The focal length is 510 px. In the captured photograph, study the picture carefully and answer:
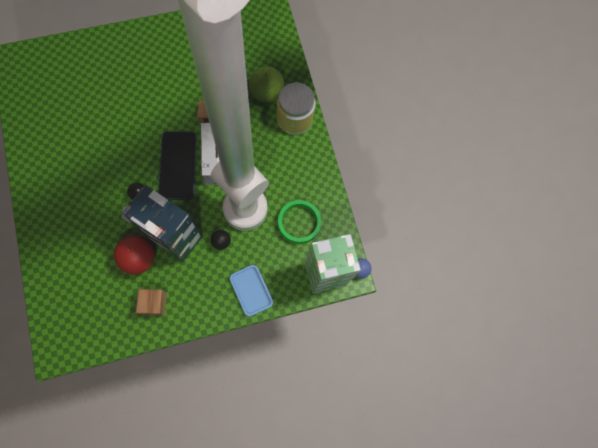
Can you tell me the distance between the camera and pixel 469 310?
5.565 ft

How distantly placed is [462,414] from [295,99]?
3.754 feet

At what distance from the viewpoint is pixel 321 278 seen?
34.68 inches

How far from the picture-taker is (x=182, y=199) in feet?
3.628

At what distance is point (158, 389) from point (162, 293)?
0.703m

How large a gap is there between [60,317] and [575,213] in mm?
1668

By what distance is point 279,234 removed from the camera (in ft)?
3.609

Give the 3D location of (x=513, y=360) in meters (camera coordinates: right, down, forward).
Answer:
(0.699, 0.445, 1.661)

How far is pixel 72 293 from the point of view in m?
1.046

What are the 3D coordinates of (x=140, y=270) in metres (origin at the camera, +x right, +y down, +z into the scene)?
(-0.317, 0.093, 1.016)

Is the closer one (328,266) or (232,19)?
(232,19)

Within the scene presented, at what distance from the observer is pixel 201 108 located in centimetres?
113.7

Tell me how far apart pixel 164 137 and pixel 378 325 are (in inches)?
36.89

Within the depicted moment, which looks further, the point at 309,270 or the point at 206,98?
the point at 309,270

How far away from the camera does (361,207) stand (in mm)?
1771

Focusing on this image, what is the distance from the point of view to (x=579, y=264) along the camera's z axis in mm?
1756

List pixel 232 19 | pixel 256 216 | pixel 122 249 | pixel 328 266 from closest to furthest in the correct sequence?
pixel 232 19 < pixel 328 266 < pixel 122 249 < pixel 256 216
